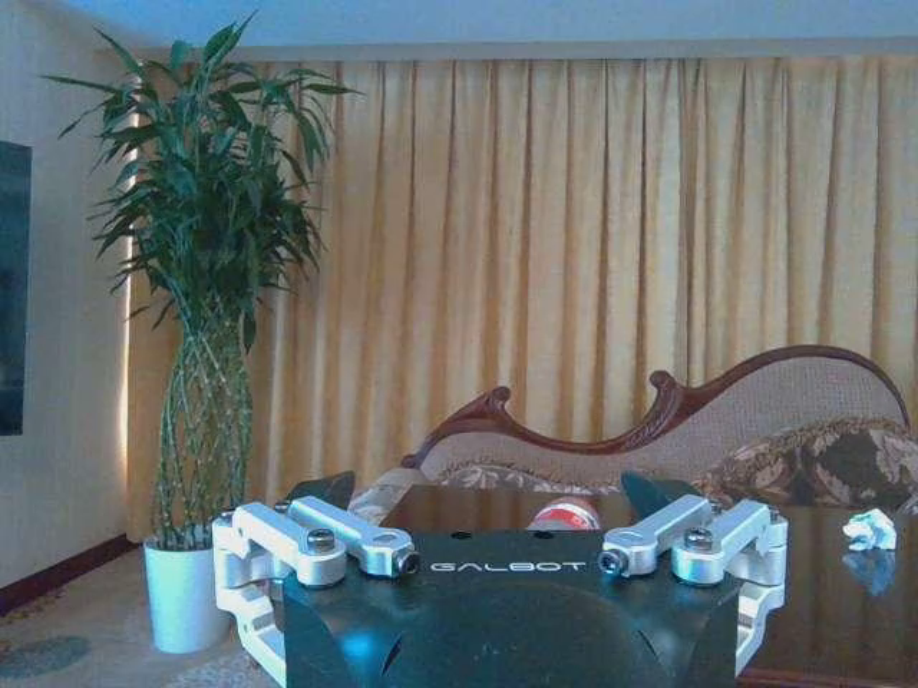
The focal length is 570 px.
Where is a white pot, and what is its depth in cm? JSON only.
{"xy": [187, 599], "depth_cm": 182.6}
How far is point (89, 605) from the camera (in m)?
2.14
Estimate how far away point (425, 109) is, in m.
2.57
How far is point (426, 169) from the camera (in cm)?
256.6
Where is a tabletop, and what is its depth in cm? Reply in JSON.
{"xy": [832, 596], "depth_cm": 49.3}
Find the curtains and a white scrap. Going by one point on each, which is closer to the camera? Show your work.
Curtains: at (575, 244), depth ≈ 249.8 cm
White scrap: at (868, 531), depth ≈ 61.7 cm
Comparison: 61.7 < 249.8
Answer: white scrap
